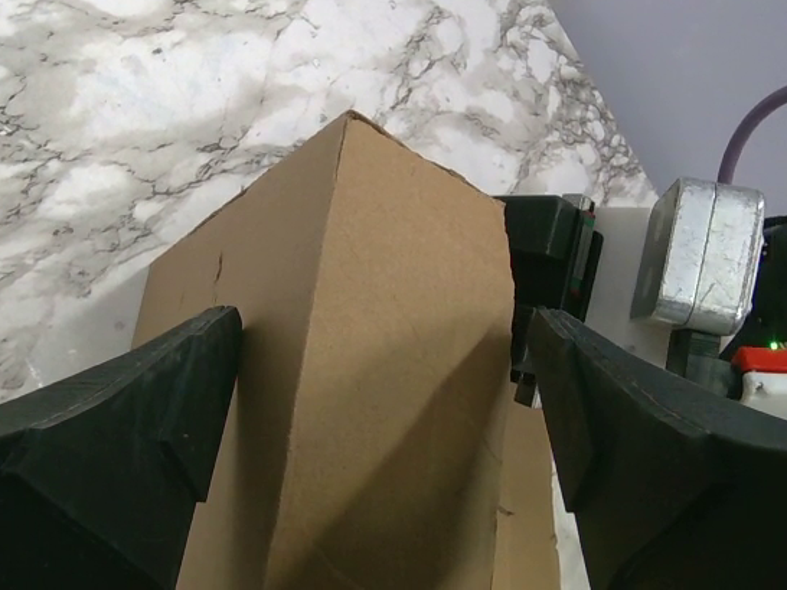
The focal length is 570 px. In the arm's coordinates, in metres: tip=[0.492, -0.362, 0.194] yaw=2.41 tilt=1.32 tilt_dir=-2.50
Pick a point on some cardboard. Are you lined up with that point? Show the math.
Cardboard: pixel (359, 258)
Going straight down, the gripper lands at: (385, 322)
Gap right in the picture ~ -0.019 m
Gap up in the picture ~ 0.009 m
Picture right, in the arm's axes = (cos(yaw), sin(yaw)) = (cos(2.41), sin(2.41)) = (-0.744, 0.668)
Picture up, in the arm's axes = (-sin(yaw), cos(yaw)) = (-0.668, -0.744)
Move = gap right * picture right + gap up * picture up = -0.019 * (-0.744, 0.668) + 0.009 * (-0.668, -0.744) = (0.008, -0.019) m
Goal = tip + move = (0.492, -0.362) + (0.008, -0.019) = (0.500, -0.381) m
Distance to move = sqrt(0.008**2 + (-0.019)**2) = 0.021 m
Lined up (within 0.02 m)? 0.021 >= 0.02, so no
